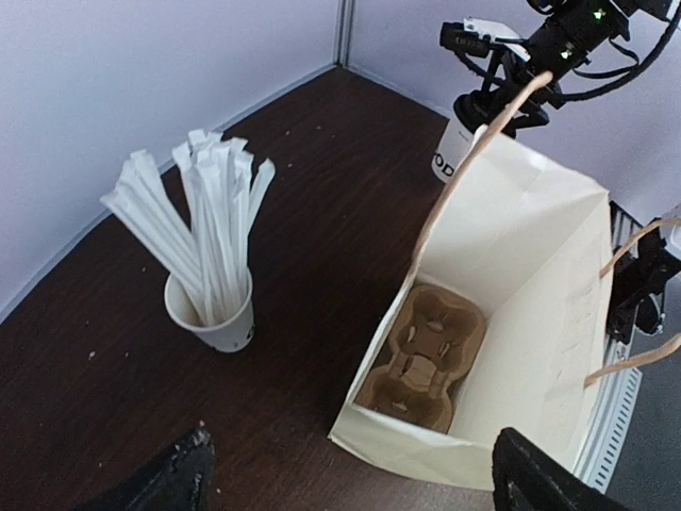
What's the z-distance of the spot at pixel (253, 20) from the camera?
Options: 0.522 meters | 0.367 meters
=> 0.522 meters
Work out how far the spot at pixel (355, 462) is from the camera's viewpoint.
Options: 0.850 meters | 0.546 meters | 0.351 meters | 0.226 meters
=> 0.351 meters
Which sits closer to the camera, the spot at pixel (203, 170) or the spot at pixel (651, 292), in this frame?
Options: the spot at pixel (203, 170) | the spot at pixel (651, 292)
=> the spot at pixel (203, 170)
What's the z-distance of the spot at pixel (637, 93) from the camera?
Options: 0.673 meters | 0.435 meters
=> 0.435 meters
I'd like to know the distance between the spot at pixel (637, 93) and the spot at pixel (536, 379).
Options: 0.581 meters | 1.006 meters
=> 0.581 meters
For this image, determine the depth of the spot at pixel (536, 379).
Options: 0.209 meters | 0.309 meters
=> 0.209 meters
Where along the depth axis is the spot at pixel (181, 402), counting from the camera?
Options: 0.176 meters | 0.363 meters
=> 0.363 meters
